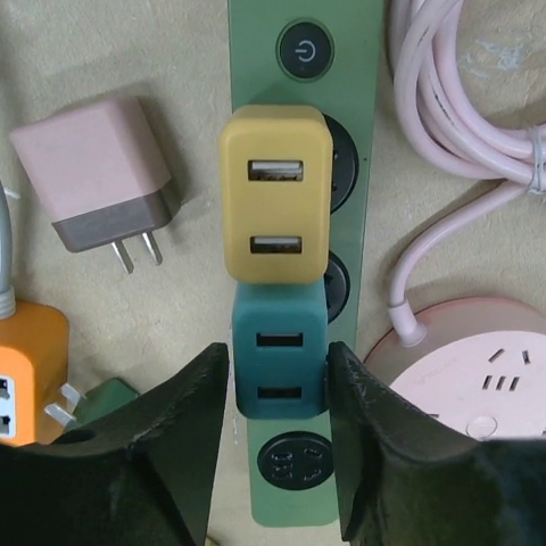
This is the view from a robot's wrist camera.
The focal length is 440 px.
Q: Knock the green power strip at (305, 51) into the pink charger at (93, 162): which way does the pink charger go on camera, left or right? Return JSON.
A: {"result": "left"}
Q: To switch this shot from landscape to portrait, suppose you rotate it a quarter turn to the left, counterclockwise. Would the pink charger then sit below or above the green power strip? Return JSON.
A: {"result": "below"}
Q: A shout from the camera bounces off each object. Which of the pink charger or the yellow plug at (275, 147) sends its echo back slower? Return JSON.
A: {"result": "the pink charger"}
Q: Considering only the pink charger and the yellow plug, is the yellow plug in the foreground or the background? Return JSON.
A: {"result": "the foreground"}
